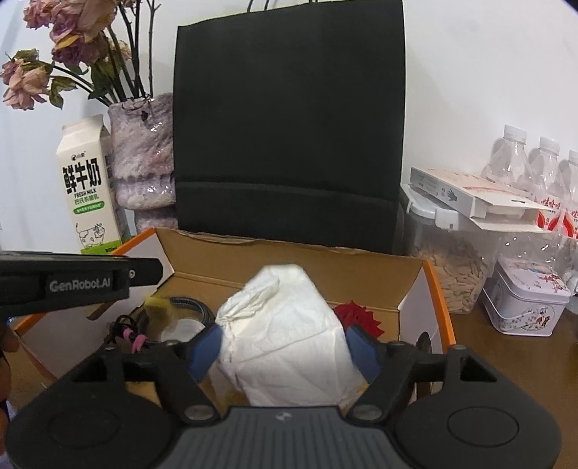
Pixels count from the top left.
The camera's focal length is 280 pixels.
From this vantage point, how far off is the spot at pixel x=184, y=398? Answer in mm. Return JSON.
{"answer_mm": 56}

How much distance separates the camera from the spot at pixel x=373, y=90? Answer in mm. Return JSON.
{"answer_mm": 216}

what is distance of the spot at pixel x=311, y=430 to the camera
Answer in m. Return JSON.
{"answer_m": 0.047}

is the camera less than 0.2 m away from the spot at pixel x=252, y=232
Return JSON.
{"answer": false}

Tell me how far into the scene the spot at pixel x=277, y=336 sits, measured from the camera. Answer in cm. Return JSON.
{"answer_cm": 12.3}

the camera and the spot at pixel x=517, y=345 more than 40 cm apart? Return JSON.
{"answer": false}

